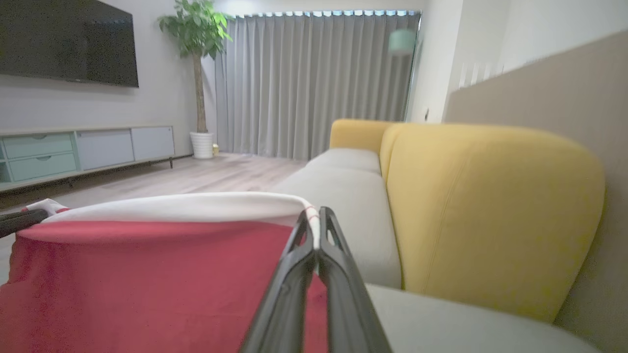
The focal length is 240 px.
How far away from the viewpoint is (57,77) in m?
1.85

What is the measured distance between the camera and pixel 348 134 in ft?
9.39

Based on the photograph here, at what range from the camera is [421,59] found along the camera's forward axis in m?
2.74

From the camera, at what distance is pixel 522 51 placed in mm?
1248

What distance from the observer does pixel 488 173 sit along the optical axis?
1.467 ft

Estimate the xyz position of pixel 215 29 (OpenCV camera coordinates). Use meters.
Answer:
(-1.269, -2.150, 3.045)

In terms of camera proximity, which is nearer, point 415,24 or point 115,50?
point 115,50

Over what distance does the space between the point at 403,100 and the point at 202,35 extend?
2820 mm

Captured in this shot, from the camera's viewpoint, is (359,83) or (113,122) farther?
(359,83)

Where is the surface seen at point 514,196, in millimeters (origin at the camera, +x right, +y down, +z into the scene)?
(371, 1, 439)

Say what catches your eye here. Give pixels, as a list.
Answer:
- red garment [147, 284]

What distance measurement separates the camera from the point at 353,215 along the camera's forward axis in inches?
32.55

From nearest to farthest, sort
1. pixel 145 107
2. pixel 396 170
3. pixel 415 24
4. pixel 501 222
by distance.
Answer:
1. pixel 501 222
2. pixel 396 170
3. pixel 145 107
4. pixel 415 24

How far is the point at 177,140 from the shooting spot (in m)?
3.24

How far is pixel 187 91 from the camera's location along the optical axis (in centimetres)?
331.5

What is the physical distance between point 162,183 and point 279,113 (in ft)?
7.17

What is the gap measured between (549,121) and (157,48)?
363.8 cm

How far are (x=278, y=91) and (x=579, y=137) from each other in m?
3.78
